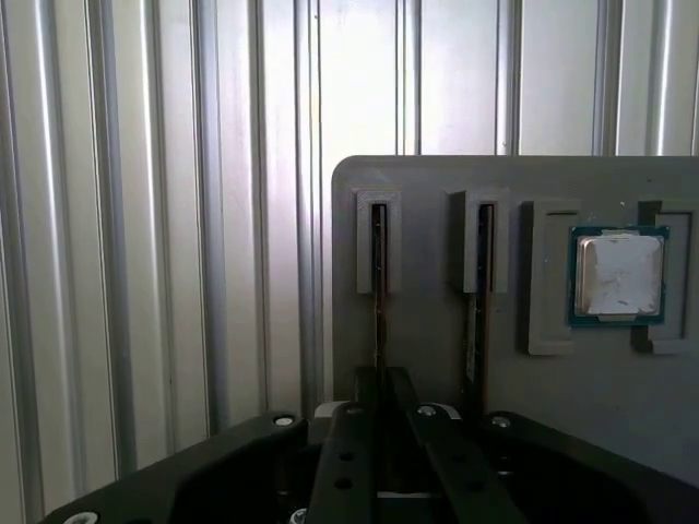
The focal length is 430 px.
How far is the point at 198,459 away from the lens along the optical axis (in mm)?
91

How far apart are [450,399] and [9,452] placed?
185 mm

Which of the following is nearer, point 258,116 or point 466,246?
point 466,246

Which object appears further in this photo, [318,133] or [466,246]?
[318,133]

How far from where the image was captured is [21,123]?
0.546 feet

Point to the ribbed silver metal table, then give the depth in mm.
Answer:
(164, 218), 171 mm

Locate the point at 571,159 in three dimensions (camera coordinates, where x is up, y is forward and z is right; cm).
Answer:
(4.0, 16.1, 8.3)

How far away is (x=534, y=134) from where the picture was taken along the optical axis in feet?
0.551

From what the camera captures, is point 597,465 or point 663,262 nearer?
point 597,465

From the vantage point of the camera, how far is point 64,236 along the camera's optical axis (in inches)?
6.73

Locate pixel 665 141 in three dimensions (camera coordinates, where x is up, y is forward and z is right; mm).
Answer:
(50, 169, 125)

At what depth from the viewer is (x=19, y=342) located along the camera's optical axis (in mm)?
175

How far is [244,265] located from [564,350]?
0.126 m

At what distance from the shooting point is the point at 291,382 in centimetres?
17.8

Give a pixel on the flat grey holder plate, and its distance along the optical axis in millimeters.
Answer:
(437, 187), 160 millimeters

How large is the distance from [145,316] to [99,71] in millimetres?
97

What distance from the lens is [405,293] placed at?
16.4 centimetres

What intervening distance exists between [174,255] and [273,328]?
4.9cm

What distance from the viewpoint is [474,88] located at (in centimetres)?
16.6
